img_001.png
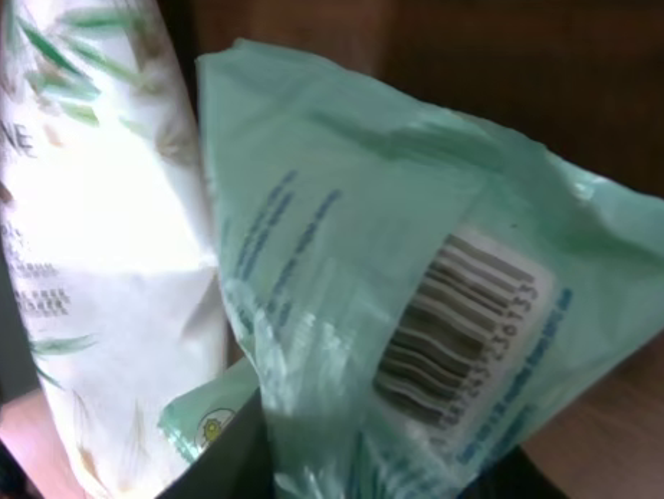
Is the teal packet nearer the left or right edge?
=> right
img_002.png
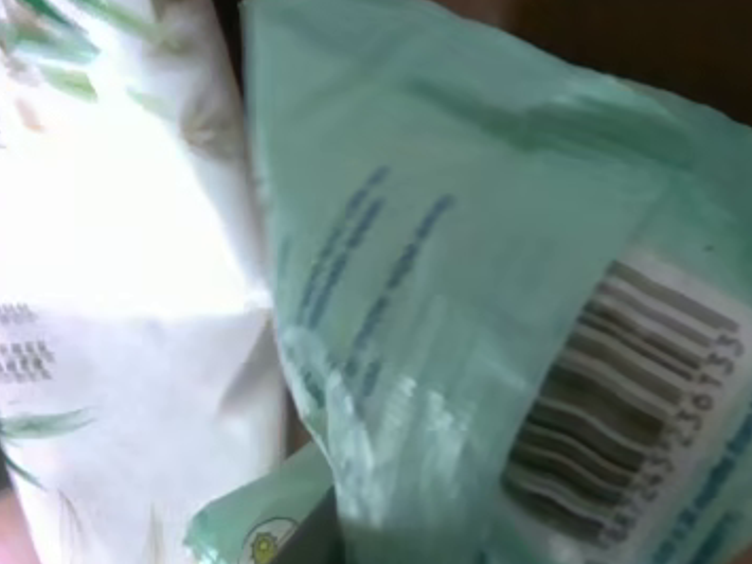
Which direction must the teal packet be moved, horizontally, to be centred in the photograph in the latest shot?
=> left
